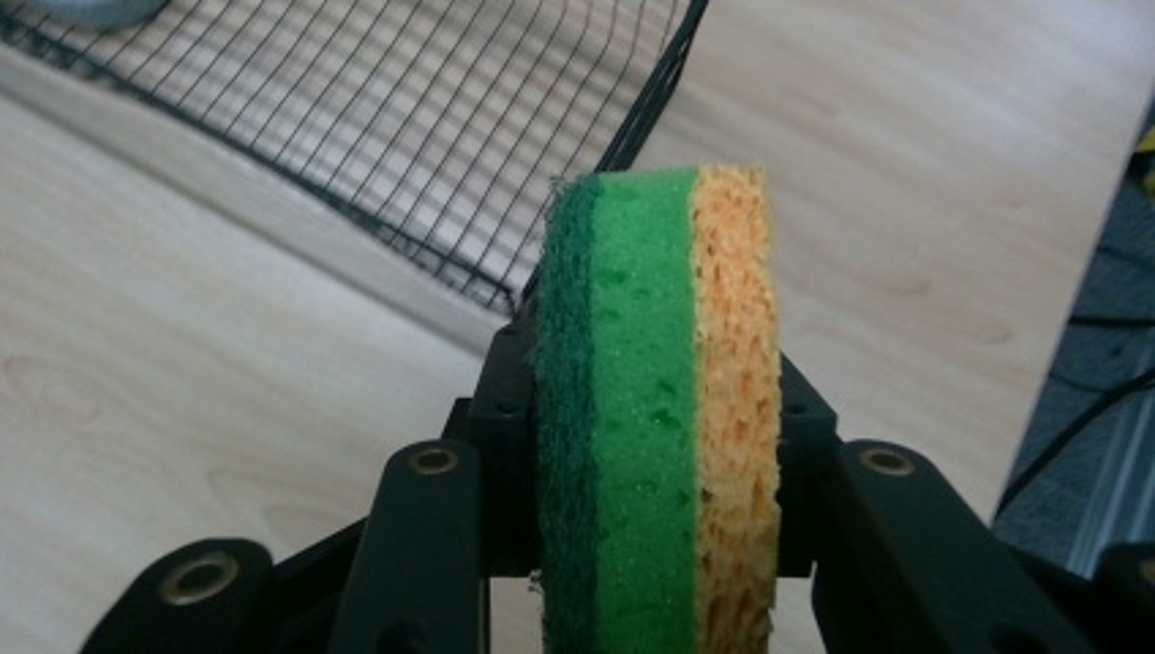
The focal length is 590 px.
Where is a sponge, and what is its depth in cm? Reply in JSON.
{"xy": [660, 401], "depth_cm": 6.4}
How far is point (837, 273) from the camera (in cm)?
26.6
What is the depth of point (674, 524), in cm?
6.2
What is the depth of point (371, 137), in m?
0.268
